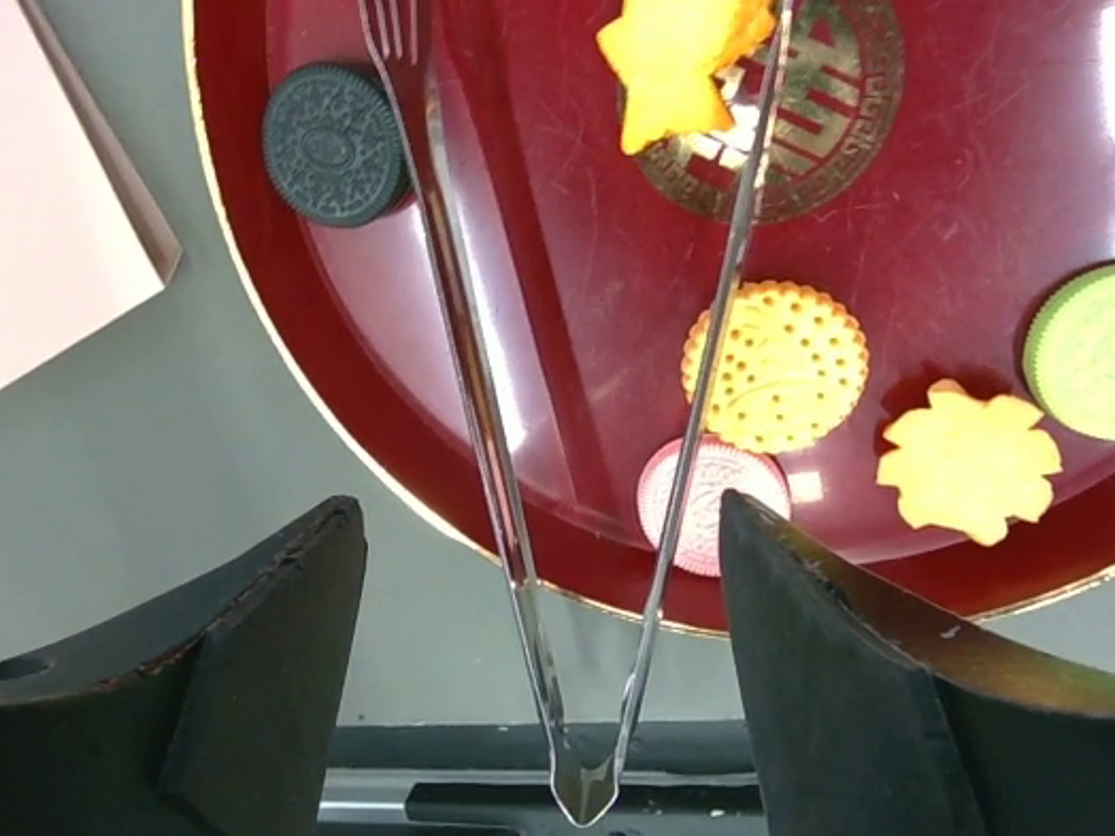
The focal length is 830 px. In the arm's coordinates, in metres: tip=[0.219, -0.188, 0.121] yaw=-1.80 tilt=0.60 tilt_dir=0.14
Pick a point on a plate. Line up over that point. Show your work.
Plate: pixel (1033, 130)
Going straight down, the gripper lands at: (629, 365)
Error right in the image ≈ 0.097 m
Error up in the image ≈ 0.065 m
Image right, in the arm's axes = (cos(yaw), sin(yaw)) = (cos(-1.80), sin(-1.80)) = (-0.227, -0.974)
Image up, in the arm's axes = (-sin(yaw), cos(yaw)) = (0.974, -0.227)
Move = error right × image right + error up × image up = 0.097 × (-0.227, -0.974) + 0.065 × (0.974, -0.227) = (0.041, -0.109) m
New position = tip + move = (0.219, -0.188) + (0.041, -0.109) = (0.260, -0.297) m
Length of the move = √(0.041² + (-0.109)²) = 0.116 m
Lined up to begin with (within 0.02 m)? 0.116 ≥ 0.02, so no
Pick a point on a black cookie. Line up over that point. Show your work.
Black cookie: pixel (337, 143)
Going straight down, the gripper lands at: (629, 365)
Error right in the image ≈ -0.082 m
Error up in the image ≈ 0.064 m
Image right, in the arm's axes = (cos(yaw), sin(yaw)) = (cos(-1.80), sin(-1.80)) = (-0.227, -0.974)
Image up, in the arm's axes = (-sin(yaw), cos(yaw)) = (0.974, -0.227)
Move = error right × image right + error up × image up = -0.082 × (-0.227, -0.974) + 0.064 × (0.974, -0.227) = (0.081, 0.065) m
New position = tip + move = (0.219, -0.188) + (0.081, 0.065) = (0.300, -0.123) m
Length of the move = √(0.081² + 0.065²) = 0.104 m
Lined up to begin with (within 0.02 m)? 0.104 ≥ 0.02, so no
